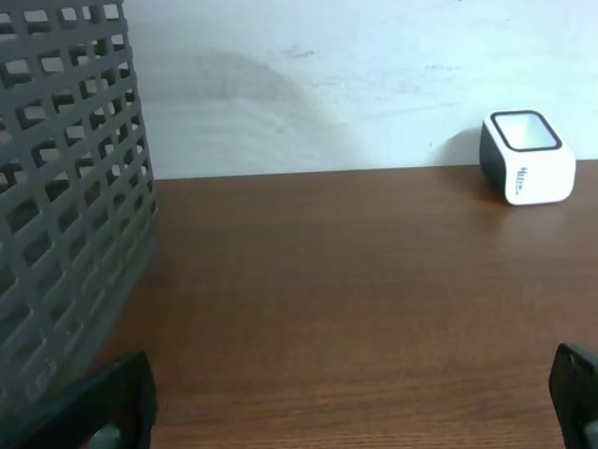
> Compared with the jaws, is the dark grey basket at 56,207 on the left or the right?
Left
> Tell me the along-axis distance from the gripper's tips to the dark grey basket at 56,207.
Around 15.7 cm
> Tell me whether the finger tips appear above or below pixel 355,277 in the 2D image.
Below
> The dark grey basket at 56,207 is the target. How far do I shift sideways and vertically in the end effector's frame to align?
Left 18.4 cm and down 2.8 cm
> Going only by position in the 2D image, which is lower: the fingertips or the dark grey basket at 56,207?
The fingertips
